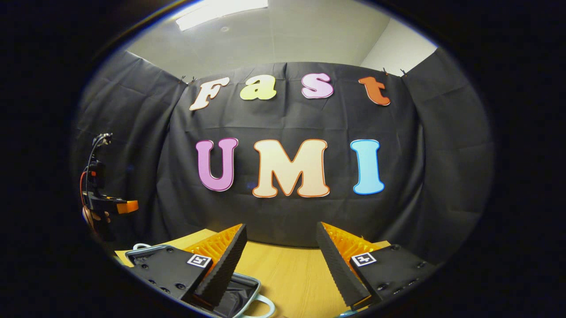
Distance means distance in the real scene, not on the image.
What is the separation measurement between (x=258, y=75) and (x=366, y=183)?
3.531 ft

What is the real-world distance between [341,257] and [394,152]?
0.830m

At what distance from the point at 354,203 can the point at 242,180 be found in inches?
24.02

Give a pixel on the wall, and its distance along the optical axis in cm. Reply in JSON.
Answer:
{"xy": [287, 216], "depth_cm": 67.8}

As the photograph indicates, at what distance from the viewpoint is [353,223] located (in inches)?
24.70

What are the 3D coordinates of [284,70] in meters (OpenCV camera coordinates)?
(0.010, -0.783, 0.842)

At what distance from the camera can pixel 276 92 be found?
2.645 feet

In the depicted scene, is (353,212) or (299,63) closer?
(353,212)

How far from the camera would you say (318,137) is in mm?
725

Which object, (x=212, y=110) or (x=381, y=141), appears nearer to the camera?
(x=381, y=141)

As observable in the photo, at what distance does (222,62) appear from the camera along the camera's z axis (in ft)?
5.610

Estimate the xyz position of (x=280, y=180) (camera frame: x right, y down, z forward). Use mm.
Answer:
(-11, 100, 704)

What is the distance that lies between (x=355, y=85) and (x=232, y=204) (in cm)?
115.5

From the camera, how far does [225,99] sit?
2.704 ft

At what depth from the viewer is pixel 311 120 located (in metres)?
0.749

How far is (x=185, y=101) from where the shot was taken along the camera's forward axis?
84.6 cm

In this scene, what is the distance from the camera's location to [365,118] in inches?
27.52

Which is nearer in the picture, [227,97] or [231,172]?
[231,172]
